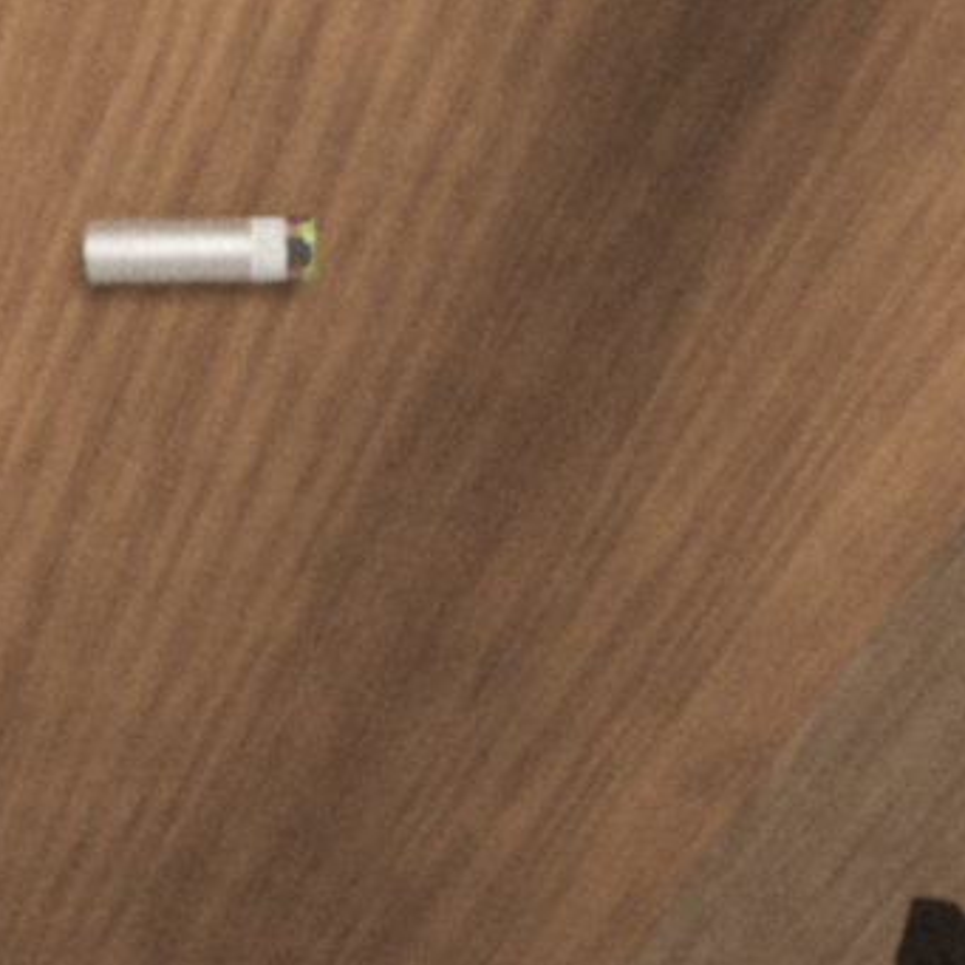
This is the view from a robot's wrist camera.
**find the forward offset of the battery near (199, 250) from the fingertips along the gripper's pointing direction
Options: 42.9 centimetres | 25.6 centimetres**
25.6 centimetres

**What's the approach-axis offset to the point at (802, 550) from the fingertips?
Options: 13.2 centimetres | 27.7 centimetres**
27.7 centimetres

**what's the side-to-side gap from the fingers to the battery near (199, 250)
Options: left: 4.3 centimetres | right: 4.3 centimetres**
left: 4.3 centimetres

**which way to nudge the arm for the point at (802, 550), left or right
Options: right | left**
right

